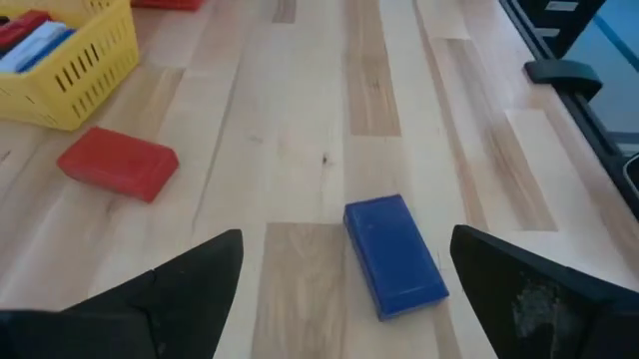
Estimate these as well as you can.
If the goal is to get the yellow basket located at <52, 96> farther from the photo's vertical midline, should I tap its left or right side? Return JSON.
Answer: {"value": "right"}
If a zoomed-in crop is centered on the blue plastic block located at <404, 280> and I want it on the red block located at <114, 161> instead, which way do I slide the crop, left or right? Return JSON.
Answer: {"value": "left"}
In an image editor, if I drag the gripper horizontally until it overlaps the red block located at <114, 161>, which direction, left or right, do I drag? Return JSON.
Answer: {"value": "left"}
